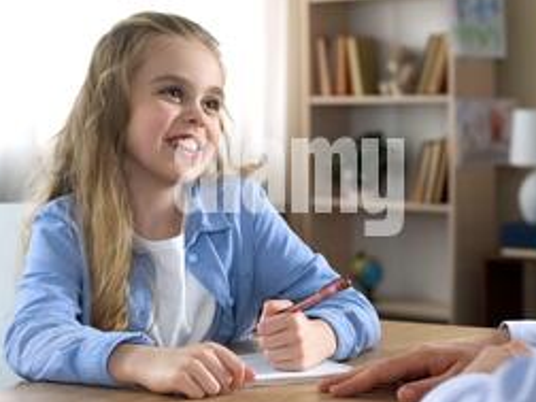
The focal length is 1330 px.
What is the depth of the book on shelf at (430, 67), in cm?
448.0
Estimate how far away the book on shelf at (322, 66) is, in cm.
478.1
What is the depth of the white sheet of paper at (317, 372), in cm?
126.7
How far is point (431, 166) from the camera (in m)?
4.531
